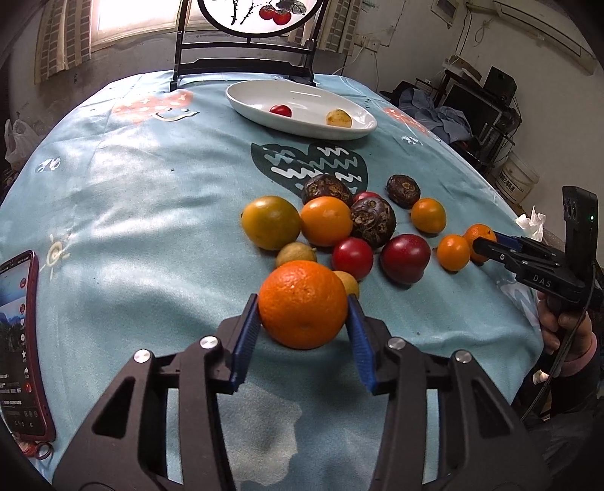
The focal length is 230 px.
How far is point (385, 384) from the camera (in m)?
0.060
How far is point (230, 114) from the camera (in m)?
0.303
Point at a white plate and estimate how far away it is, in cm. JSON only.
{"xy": [250, 98], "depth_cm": 35.2}
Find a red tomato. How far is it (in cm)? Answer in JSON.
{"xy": [353, 254], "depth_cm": 15.2}
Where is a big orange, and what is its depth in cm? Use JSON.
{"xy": [302, 302], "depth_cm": 9.9}
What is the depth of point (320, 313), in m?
0.100
